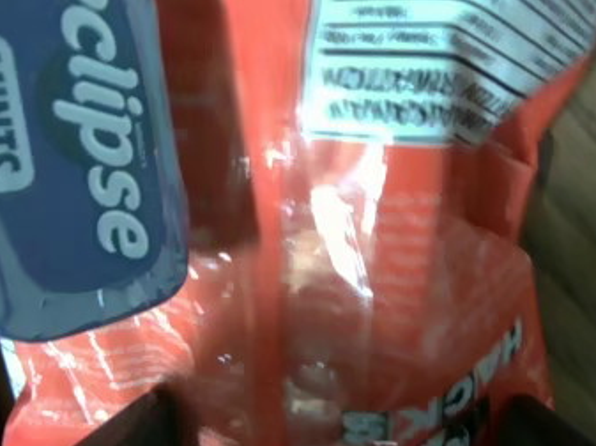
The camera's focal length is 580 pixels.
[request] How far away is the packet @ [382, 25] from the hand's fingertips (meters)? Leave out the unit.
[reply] 0.064
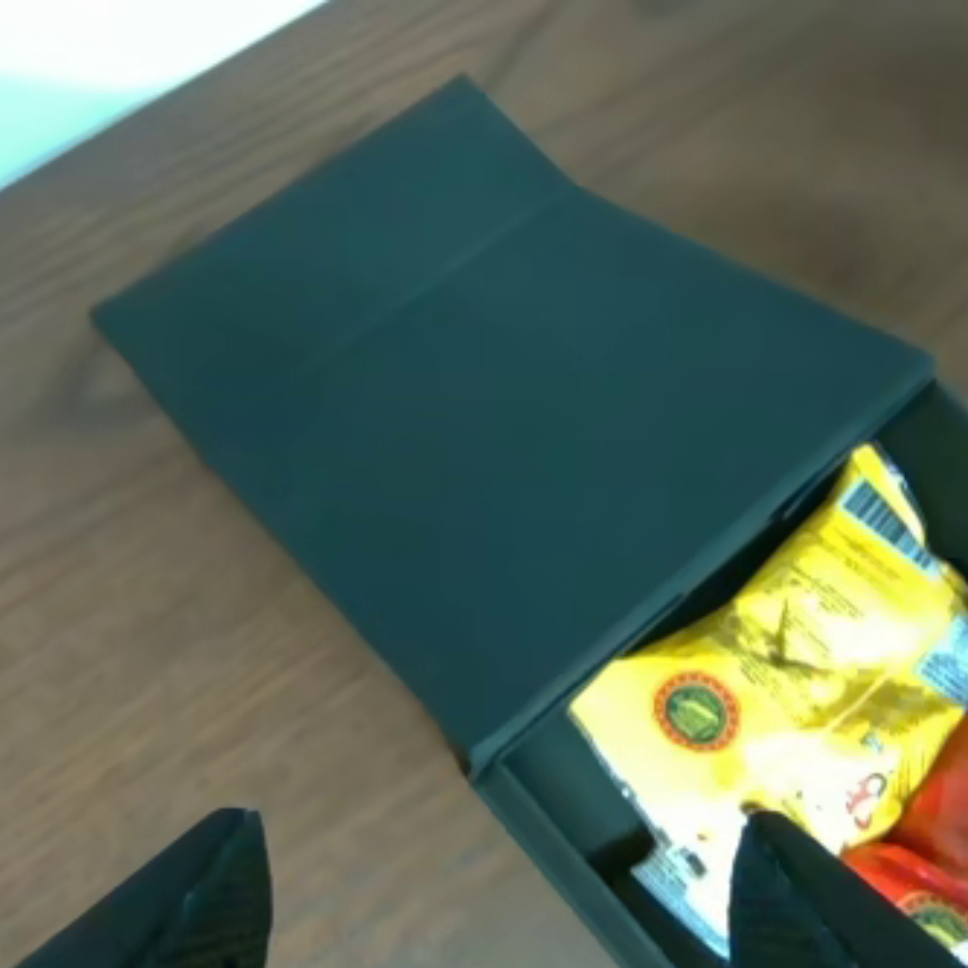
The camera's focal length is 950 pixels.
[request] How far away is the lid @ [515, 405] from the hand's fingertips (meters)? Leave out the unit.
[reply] 0.257
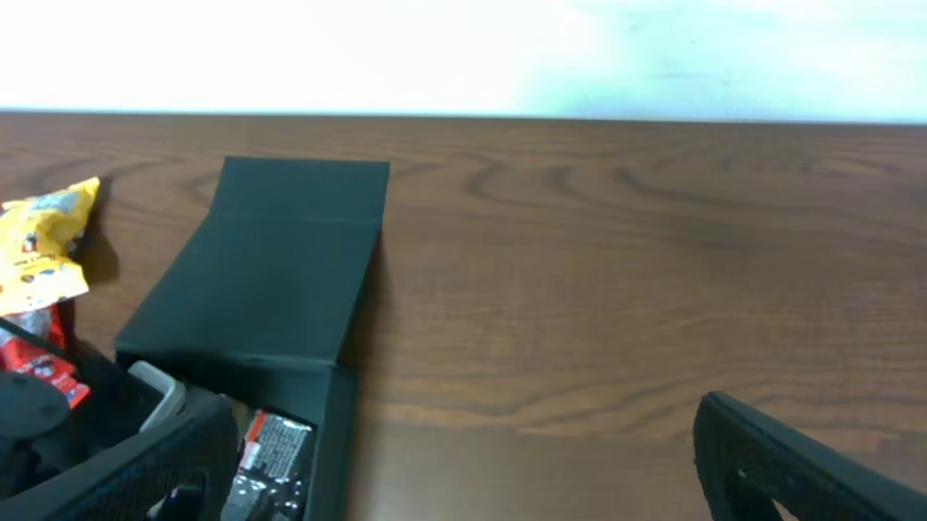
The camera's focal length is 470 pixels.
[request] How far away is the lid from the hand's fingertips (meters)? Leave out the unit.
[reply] 0.400
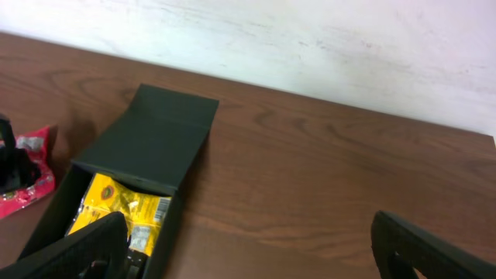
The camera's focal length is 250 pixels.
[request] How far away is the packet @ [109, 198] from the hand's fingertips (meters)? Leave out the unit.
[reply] 0.434
